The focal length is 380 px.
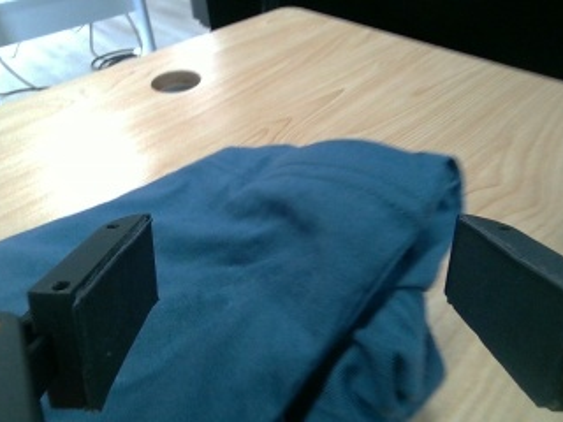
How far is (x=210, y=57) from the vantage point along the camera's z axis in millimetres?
420

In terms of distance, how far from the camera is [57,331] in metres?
0.064

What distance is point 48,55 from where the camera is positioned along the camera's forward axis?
207.0cm

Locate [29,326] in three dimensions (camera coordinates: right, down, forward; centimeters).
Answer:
(-4.4, 2.0, 6.4)

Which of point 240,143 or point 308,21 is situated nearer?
point 240,143

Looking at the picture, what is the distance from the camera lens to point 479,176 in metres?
0.266

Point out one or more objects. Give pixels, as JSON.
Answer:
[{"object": "folded blue cloth", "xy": [266, 291]}]

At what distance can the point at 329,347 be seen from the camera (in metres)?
0.112

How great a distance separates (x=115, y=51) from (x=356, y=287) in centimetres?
233.1

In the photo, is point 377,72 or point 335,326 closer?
point 335,326

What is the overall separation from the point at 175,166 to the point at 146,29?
1880mm

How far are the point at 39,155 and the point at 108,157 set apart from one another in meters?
0.056

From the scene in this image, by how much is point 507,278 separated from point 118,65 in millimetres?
435

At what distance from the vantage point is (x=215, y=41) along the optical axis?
17.87 inches

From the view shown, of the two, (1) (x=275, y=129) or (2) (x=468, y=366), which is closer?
(2) (x=468, y=366)

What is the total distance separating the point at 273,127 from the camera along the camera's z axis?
313 millimetres

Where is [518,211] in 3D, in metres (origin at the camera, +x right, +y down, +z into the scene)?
(0.148, 0.001, 0.242)

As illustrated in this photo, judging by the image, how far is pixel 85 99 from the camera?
35.7cm
